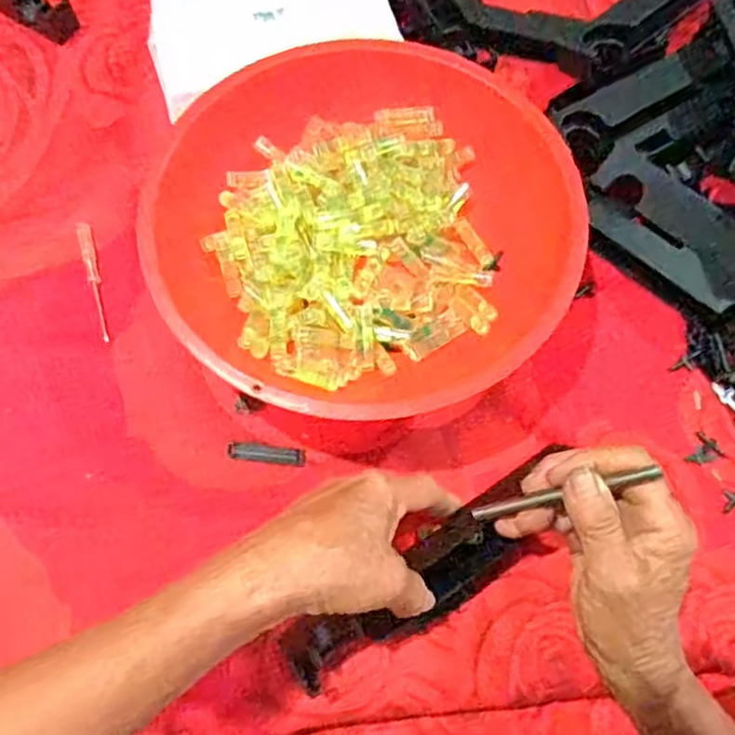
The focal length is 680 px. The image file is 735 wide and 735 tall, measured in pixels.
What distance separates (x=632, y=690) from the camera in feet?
1.080

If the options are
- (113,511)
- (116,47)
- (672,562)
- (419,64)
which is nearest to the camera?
(672,562)

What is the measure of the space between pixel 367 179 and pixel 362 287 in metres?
0.073

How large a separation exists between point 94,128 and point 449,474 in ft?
1.170

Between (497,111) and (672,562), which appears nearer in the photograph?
(672,562)

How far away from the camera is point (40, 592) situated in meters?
0.373

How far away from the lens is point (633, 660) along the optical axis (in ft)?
1.063

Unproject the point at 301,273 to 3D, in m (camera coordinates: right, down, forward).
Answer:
(-0.041, -0.058, 0.425)

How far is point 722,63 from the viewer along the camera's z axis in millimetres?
458

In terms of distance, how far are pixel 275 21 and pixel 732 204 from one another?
12.77 inches

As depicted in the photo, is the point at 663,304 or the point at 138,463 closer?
the point at 138,463

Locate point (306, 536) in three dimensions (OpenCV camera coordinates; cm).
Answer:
(-2.6, 7.2, 29.0)

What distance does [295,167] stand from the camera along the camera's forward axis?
17.46 inches

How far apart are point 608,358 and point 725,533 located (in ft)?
0.410

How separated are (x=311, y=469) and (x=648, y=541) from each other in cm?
18.4

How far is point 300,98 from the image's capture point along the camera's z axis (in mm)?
451

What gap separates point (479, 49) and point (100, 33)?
291 mm

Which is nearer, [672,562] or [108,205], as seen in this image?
[672,562]

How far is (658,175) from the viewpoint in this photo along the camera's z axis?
1.485 feet

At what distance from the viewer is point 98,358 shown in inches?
16.76

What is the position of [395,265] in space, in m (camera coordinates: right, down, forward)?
(0.018, -0.066, 0.445)

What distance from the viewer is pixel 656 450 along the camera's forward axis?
16.69 inches

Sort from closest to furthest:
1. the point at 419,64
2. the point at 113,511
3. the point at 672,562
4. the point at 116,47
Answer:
the point at 672,562 < the point at 113,511 < the point at 419,64 < the point at 116,47
